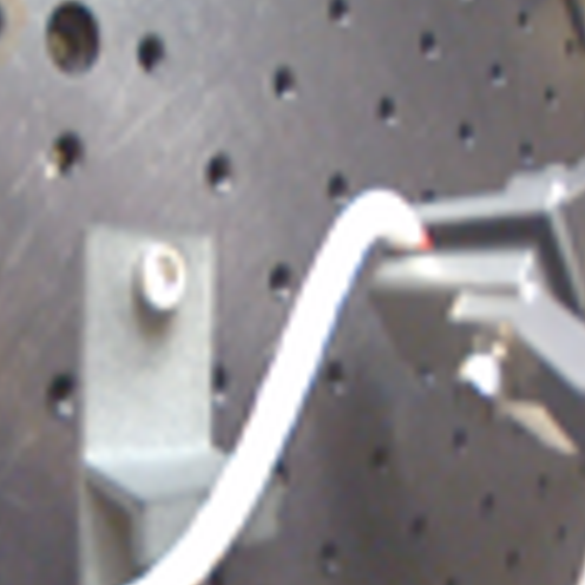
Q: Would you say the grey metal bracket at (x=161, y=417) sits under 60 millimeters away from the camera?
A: no
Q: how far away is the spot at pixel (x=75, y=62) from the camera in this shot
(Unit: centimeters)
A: I'd estimate 14.3 centimeters.
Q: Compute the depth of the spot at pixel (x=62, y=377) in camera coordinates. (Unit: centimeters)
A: It's 13.5 centimeters away.
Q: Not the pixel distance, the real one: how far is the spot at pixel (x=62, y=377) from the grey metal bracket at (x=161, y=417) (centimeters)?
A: About 2.1 centimeters, straight-line.
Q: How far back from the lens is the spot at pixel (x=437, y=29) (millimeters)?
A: Maybe 195 millimeters.
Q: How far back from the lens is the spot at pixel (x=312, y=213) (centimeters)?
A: I'd estimate 16.6 centimeters.
